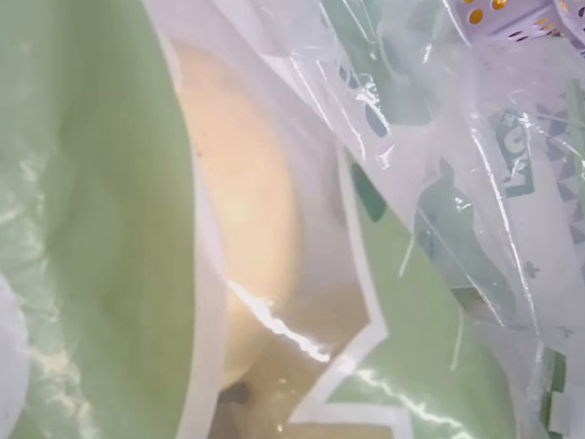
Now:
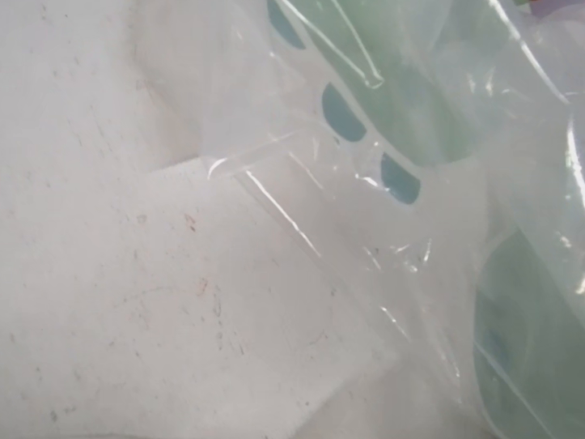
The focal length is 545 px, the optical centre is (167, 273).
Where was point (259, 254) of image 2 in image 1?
[291, 97]
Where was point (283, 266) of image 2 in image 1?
[302, 111]
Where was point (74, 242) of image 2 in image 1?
[210, 32]
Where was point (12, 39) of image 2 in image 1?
out of view
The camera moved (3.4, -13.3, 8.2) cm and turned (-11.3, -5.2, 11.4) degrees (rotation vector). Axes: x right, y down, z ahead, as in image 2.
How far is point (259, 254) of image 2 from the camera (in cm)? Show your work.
Match in image 1: (291, 97)
Lens distortion: small, but non-square pixels can throw off triangulation
Depth by eye ≈ 14.7 cm
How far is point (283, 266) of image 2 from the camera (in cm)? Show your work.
Match in image 1: (302, 111)
Lens distortion: small, but non-square pixels can throw off triangulation
Depth by eye ≈ 15.2 cm
